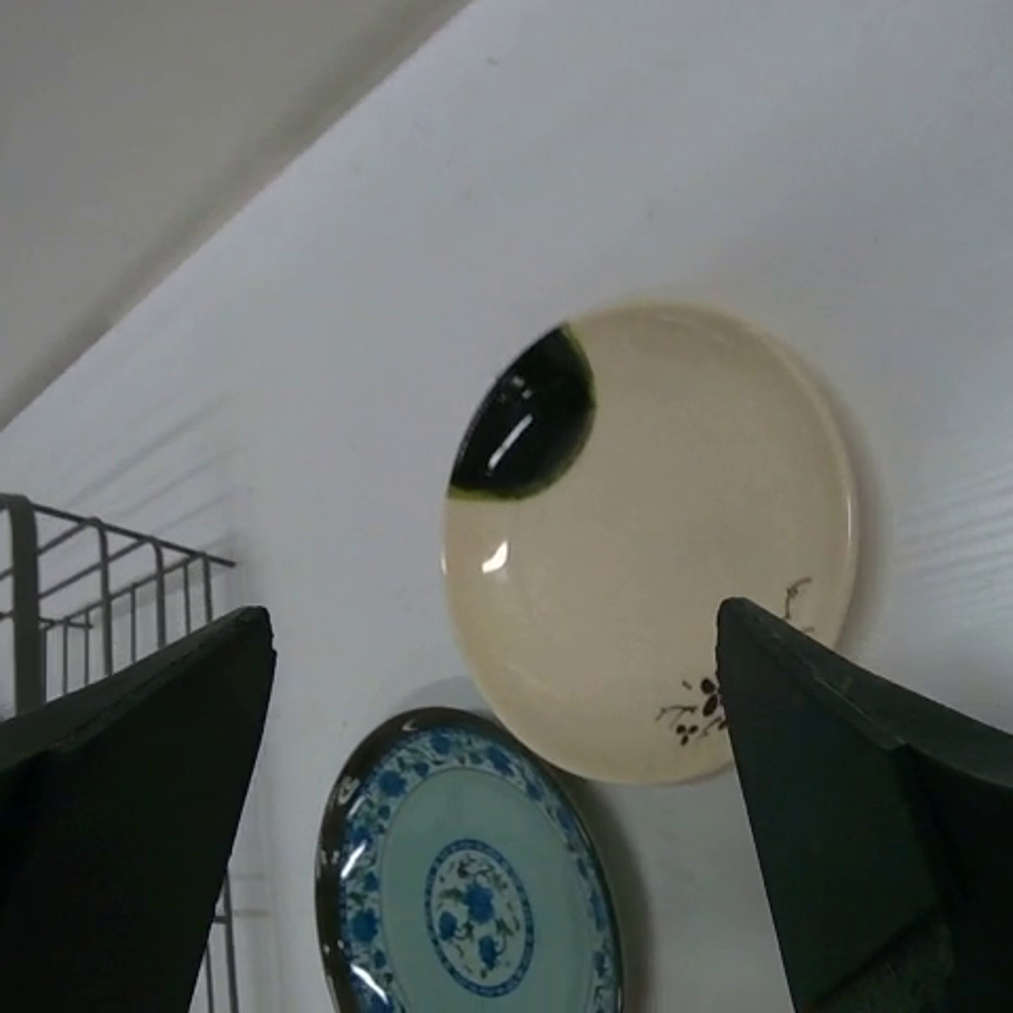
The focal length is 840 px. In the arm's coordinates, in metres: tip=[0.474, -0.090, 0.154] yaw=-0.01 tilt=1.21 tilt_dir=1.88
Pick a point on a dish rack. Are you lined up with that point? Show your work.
Dish rack: at (28, 610)
Where the gripper would land if lowered straight down: (785, 648)
Offset right in the picture ≈ -0.257 m
Offset up in the picture ≈ 0.022 m
Picture right, in the arm's axes = (cos(yaw), sin(yaw)) = (cos(-0.01), sin(-0.01)) = (1.000, -0.010)
Picture up, in the arm's axes = (-sin(yaw), cos(yaw)) = (0.010, 1.000)
Move = offset right × picture right + offset up × picture up = -0.257 × (1.000, -0.010) + 0.022 × (0.010, 1.000) = (-0.257, 0.025) m
New position = tip + move = (0.474, -0.090) + (-0.257, 0.025) = (0.217, -0.065) m
Length of the move = √((-0.257)² + 0.025²) = 0.258 m
Lined up (within 0.02 m)? 0.258 ≥ 0.02, so no
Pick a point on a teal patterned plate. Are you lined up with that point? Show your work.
Teal patterned plate: at (461, 876)
Where the gripper would land if lowered straight down: (785, 648)
Offset right in the picture ≈ -0.134 m
Offset up in the picture ≈ -0.077 m
Picture right, in the arm's axes = (cos(yaw), sin(yaw)) = (cos(-0.01), sin(-0.01)) = (1.000, -0.010)
Picture up, in the arm's axes = (-sin(yaw), cos(yaw)) = (0.010, 1.000)
Move = offset right × picture right + offset up × picture up = -0.134 × (1.000, -0.010) + (-0.077) × (0.010, 1.000) = (-0.135, -0.076) m
New position = tip + move = (0.474, -0.090) + (-0.135, -0.076) = (0.339, -0.166) m
Length of the move = √((-0.135)² + (-0.076)²) = 0.155 m
Lined up (within 0.02 m)? 0.155 ≥ 0.02, so no
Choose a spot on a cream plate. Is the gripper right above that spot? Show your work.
Cream plate: at (653, 469)
Where the gripper would land if lowered straight down: (785, 648)
Offset right in the picture ≈ -0.040 m
Offset up in the picture ≈ 0.062 m
Picture right, in the arm's axes = (cos(yaw), sin(yaw)) = (cos(-0.01), sin(-0.01)) = (1.000, -0.010)
Picture up, in the arm's axes = (-sin(yaw), cos(yaw)) = (0.010, 1.000)
Move = offset right × picture right + offset up × picture up = -0.040 × (1.000, -0.010) + 0.062 × (0.010, 1.000) = (-0.039, 0.062) m
New position = tip + move = (0.474, -0.090) + (-0.039, 0.062) = (0.435, -0.028) m
Length of the move = √((-0.039)² + 0.062²) = 0.073 m
Lined up (within 0.02 m)? 0.073 ≥ 0.02, so no
